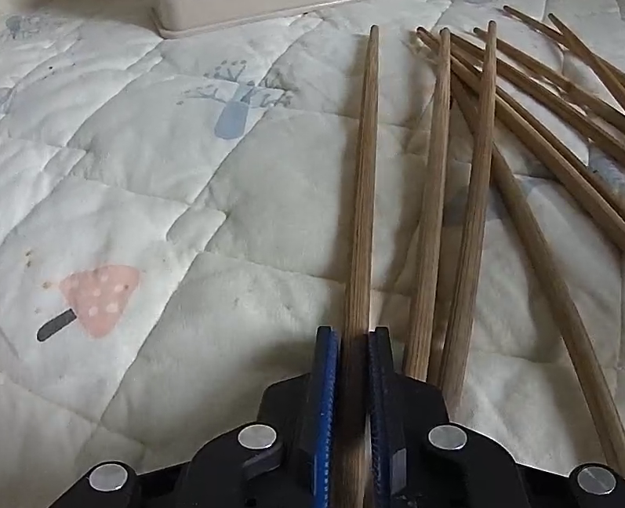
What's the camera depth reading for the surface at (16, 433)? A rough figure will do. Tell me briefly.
Around 4 inches.
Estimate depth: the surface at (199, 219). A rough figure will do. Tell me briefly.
I'd say 6 inches.
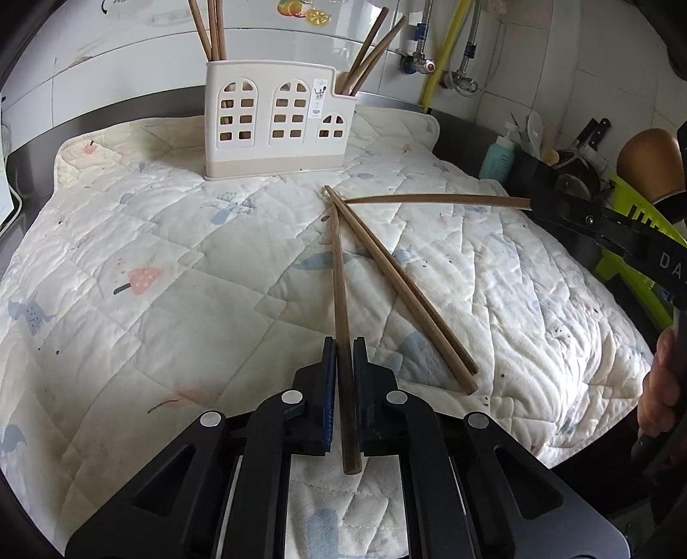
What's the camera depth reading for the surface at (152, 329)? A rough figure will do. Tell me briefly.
Around 5 inches.
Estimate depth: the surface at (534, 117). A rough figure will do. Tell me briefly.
I'd say 15 inches.
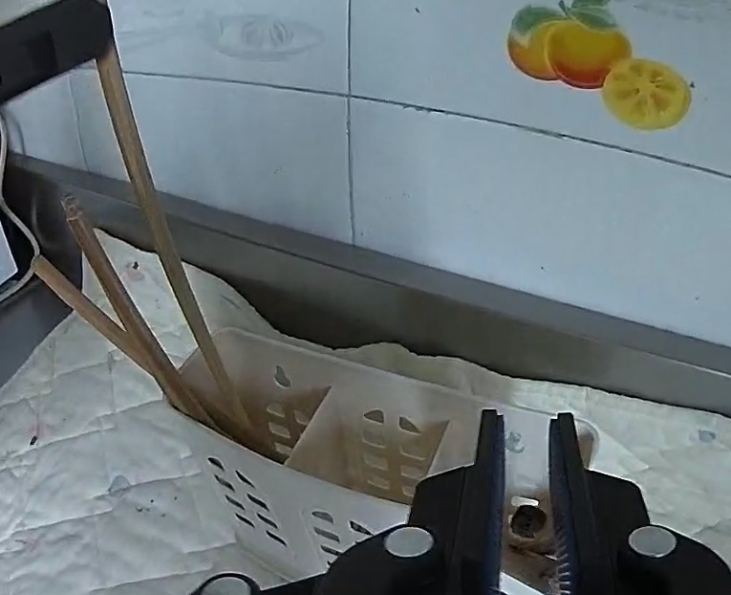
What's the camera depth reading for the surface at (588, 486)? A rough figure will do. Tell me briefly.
Around 4 inches.
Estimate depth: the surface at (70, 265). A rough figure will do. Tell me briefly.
I'd say 25 inches.
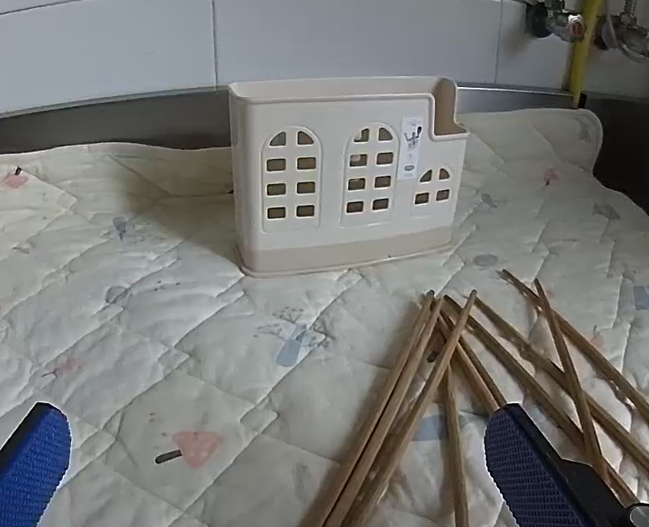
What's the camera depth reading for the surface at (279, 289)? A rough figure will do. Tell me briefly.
Around 15 inches.
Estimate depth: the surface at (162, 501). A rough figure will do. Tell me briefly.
I'd say 9 inches.
